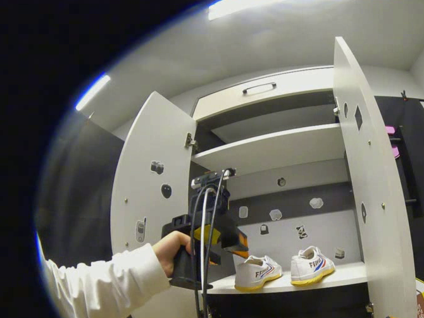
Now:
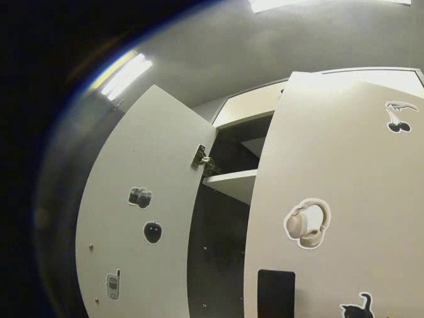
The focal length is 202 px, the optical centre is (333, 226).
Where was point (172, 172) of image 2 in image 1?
[173, 151]
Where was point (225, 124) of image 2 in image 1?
[202, 117]
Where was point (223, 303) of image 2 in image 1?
[213, 251]
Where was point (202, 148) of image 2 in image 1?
[189, 134]
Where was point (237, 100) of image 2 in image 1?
[208, 98]
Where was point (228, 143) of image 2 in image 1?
[203, 130]
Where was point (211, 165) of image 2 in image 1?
[196, 146]
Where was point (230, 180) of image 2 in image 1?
[213, 153]
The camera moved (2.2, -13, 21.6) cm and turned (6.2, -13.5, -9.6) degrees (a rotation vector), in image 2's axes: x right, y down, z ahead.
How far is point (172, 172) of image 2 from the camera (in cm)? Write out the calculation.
In image 1: (173, 151)
Lens distortion: too large to triangulate
Depth ~ 28.7 cm
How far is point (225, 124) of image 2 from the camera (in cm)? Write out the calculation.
In image 1: (202, 117)
Lens distortion: too large to triangulate
Depth ~ 37.5 cm
